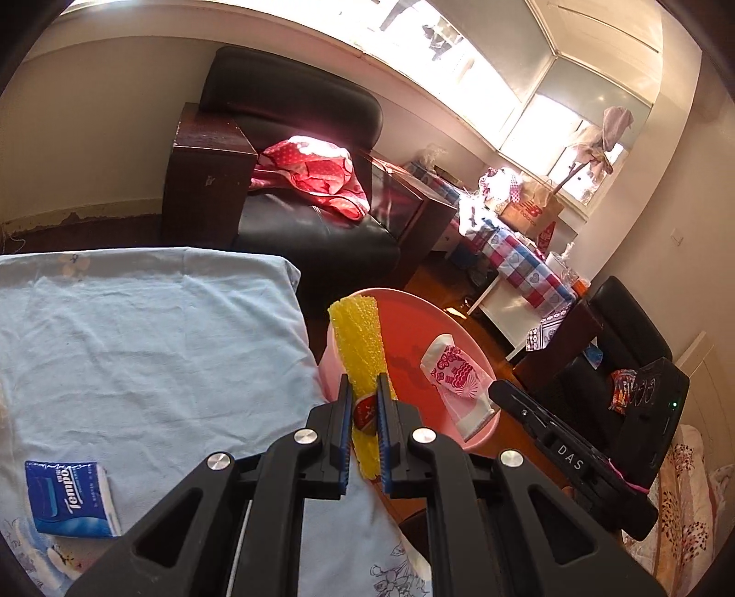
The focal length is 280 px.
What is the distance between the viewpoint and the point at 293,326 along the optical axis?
0.291 m

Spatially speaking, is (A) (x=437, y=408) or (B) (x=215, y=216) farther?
(B) (x=215, y=216)

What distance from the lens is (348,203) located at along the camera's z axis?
889mm

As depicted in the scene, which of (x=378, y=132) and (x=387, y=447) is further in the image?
(x=378, y=132)

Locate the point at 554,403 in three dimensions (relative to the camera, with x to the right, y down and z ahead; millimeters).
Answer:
(982, 474, 1176)

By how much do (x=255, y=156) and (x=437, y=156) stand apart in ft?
5.285

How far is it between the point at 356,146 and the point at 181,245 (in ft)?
2.898

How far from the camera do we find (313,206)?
82.5 cm

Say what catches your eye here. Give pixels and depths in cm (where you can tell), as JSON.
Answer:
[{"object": "yellow foam fruit net", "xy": [361, 342]}, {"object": "blue Tempo tissue pack", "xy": [71, 498]}, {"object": "light-blue tablecloth", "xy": [138, 345], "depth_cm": 19.7}, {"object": "pink bucket", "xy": [478, 439]}]

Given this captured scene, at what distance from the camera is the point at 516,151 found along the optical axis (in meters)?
1.835

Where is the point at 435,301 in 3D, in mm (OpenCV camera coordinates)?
(389, -56, 1526)

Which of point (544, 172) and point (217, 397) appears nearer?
point (217, 397)

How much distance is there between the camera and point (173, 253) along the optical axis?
10.63 inches

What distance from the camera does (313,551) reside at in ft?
0.488

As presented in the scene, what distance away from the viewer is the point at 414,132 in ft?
4.860

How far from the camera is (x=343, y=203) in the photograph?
877 mm

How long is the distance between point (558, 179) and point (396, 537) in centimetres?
240.6

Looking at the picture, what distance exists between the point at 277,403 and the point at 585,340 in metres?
1.383
